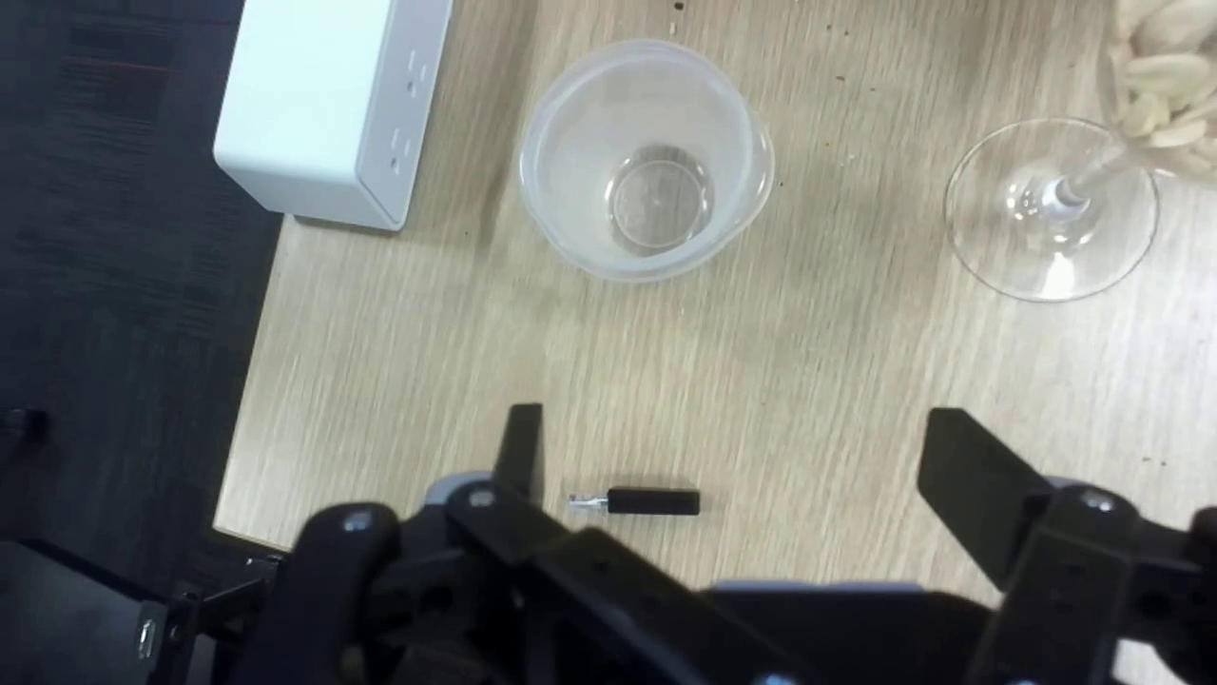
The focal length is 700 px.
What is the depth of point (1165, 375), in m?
0.273
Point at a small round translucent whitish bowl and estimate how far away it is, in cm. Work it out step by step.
Position in the image: (648, 150)
Edge pixels: (568, 68), (711, 255)
Span in the image = √((711 − 568)² + (255 − 68)²) = 235 px
True span ≈ 9.8 cm
Depth = focal length × true span ÷ span in the image = 700 × 9.8 ÷ 235 = 29.2 cm
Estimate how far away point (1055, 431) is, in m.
0.279
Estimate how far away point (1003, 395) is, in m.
0.285
